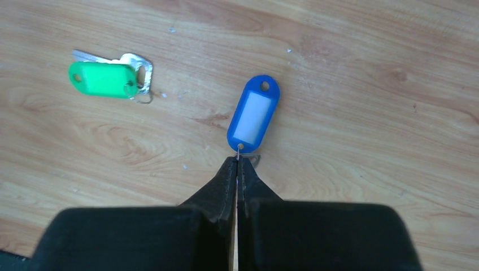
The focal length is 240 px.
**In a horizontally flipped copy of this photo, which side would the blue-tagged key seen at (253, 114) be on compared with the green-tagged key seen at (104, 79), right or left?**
Left.

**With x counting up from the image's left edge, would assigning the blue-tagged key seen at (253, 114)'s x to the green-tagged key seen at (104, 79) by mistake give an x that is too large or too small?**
Too large.

